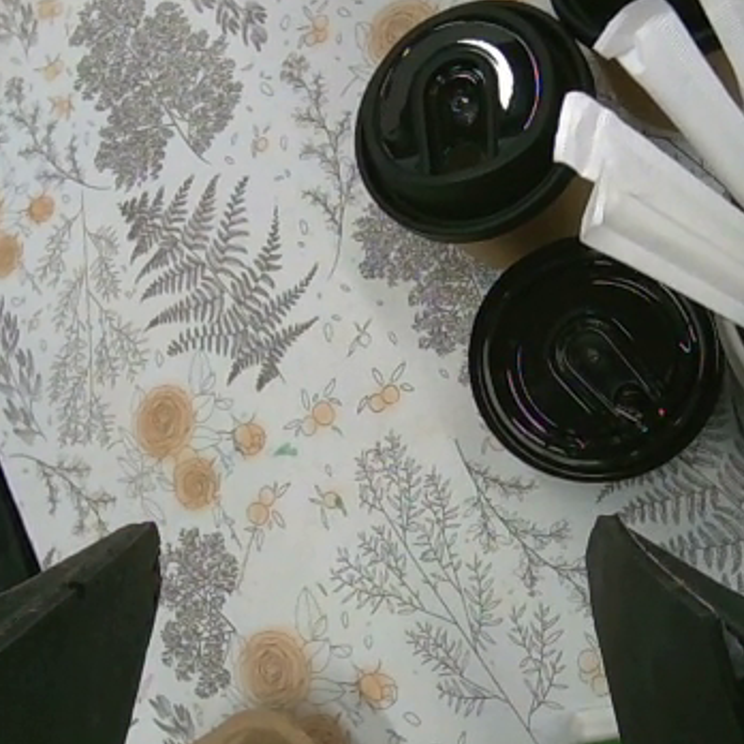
lateral delta fingertips to the loose black lid at 595,358
[mm] A rough figure will do. Don't use digits. Eighty-one millimetres to the right.
how far do the fingers have to go forward to get to the loose black lid at 595,358
[mm] A rough figure will do. Don't use digits. One hundred forty-four millimetres.
